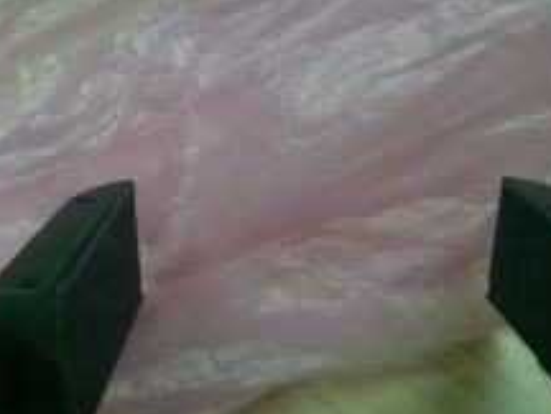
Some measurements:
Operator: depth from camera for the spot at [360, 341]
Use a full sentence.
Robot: The spot at [360, 341] is at a depth of 95 millimeters.
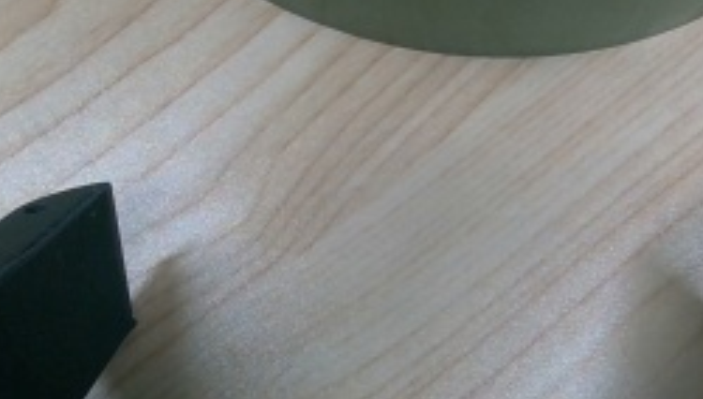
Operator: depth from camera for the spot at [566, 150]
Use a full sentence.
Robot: The spot at [566, 150] is at a depth of 110 millimeters.
